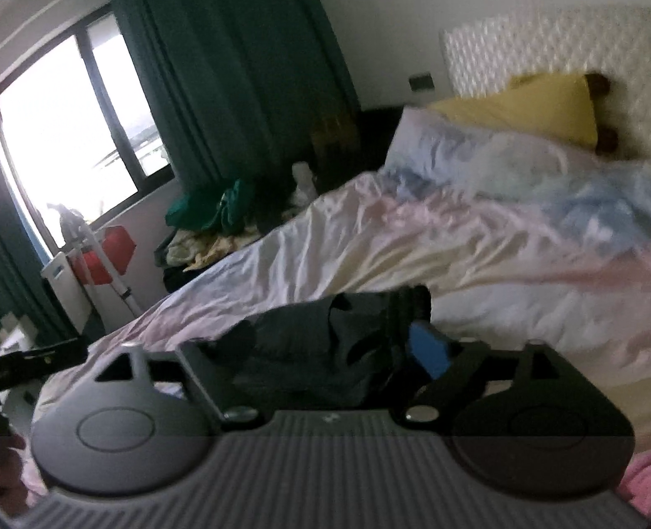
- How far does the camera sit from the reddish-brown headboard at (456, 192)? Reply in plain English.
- I can't find the reddish-brown headboard in this picture.
- Report the point-to-point distance between pixel (131, 177) and pixel (220, 65). Reply in plain English.
- Pixel (131, 177) and pixel (220, 65) are 91.8 cm apart.
- The headboard at (536, 48) vs pixel (140, 377): how much deeper into the scene is the first? Reply in plain English.
- The headboard at (536, 48) is farther from the camera than pixel (140, 377) by 55.4 cm.
- I want to know how far the duvet at (370, 243) is from the camera. Reply in plain English.
- The distance from the camera to the duvet at (370, 243) comes out to 69.8 cm.
- Locate the yellow pillow with one point.
- (536, 106)
- Is pixel (454, 204) more than 30 cm from where the picture was taken?
- Yes
